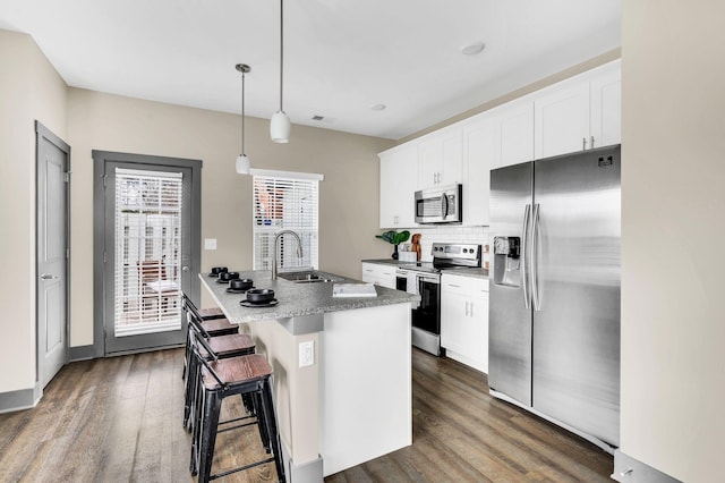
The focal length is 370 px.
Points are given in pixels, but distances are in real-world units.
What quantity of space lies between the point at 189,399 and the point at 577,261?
2702mm

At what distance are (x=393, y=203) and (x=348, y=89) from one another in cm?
191

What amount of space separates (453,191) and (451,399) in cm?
219

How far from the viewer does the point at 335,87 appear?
147 inches

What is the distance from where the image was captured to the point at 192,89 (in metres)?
3.78

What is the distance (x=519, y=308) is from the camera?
8.93 ft

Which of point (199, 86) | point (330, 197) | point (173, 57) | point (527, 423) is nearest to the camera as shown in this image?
point (527, 423)

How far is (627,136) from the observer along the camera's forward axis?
195 cm

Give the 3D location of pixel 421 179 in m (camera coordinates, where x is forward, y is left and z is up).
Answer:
(4.69, -0.75, 0.78)

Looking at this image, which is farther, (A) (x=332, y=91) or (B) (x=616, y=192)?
(A) (x=332, y=91)

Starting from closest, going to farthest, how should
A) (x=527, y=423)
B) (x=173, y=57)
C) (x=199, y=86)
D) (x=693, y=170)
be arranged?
(x=693, y=170) < (x=527, y=423) < (x=173, y=57) < (x=199, y=86)

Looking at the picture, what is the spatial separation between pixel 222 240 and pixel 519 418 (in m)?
3.59

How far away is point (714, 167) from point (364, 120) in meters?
3.75

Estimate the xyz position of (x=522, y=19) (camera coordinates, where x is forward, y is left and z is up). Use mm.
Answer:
(2551, -1106, 1529)

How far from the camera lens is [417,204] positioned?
4.75 metres

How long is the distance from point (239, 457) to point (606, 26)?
3.75 meters

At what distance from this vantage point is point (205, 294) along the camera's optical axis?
4.38 m

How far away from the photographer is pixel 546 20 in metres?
2.57

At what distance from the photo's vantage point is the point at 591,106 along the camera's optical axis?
9.27ft

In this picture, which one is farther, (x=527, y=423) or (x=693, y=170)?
(x=527, y=423)

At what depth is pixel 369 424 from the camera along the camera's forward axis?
2139mm

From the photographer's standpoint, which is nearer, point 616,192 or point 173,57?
point 616,192

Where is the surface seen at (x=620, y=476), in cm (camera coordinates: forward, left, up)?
(195, -136, -124)
